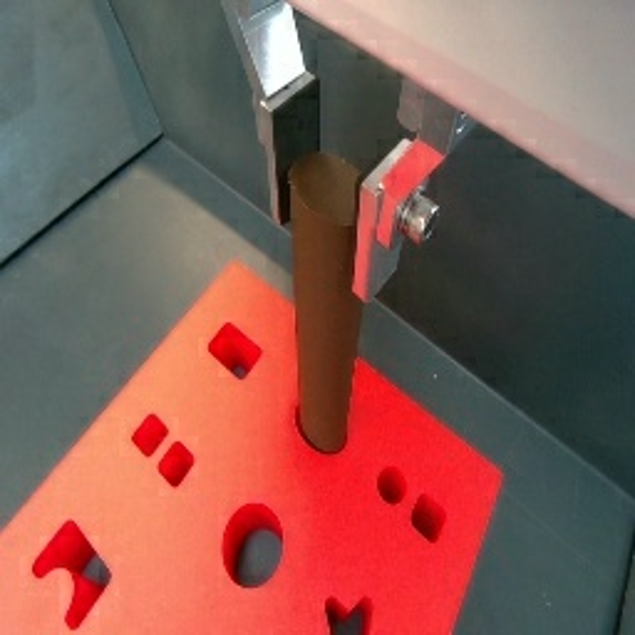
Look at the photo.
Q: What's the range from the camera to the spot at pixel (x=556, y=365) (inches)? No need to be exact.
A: 11 inches.
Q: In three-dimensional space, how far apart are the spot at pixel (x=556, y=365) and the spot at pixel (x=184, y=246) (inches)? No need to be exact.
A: 13 inches.
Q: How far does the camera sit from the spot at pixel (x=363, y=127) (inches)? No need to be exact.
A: 12 inches.
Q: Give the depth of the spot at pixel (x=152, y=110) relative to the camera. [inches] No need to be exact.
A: 18 inches.
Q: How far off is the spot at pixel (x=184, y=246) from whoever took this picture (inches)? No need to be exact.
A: 15 inches.
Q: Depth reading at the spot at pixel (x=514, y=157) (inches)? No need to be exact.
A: 10 inches.
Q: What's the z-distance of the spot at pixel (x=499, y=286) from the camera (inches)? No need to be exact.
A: 11 inches.
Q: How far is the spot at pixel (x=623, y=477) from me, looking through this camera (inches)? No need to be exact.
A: 11 inches.
